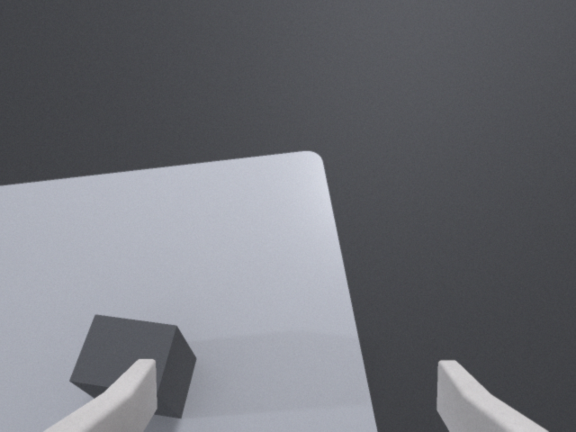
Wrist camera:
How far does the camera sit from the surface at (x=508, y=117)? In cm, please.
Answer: Estimated at 43.2 cm.
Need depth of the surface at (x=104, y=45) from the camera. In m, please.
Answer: Looks like 0.509 m.
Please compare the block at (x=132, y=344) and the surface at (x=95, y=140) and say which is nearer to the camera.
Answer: That's the block at (x=132, y=344).
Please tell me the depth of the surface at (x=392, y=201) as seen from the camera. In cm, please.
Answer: Roughly 38.8 cm.
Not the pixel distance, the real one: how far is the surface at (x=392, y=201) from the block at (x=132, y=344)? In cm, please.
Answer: I'd say 21.9 cm.
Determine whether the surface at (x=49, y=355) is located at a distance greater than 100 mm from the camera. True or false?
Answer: True
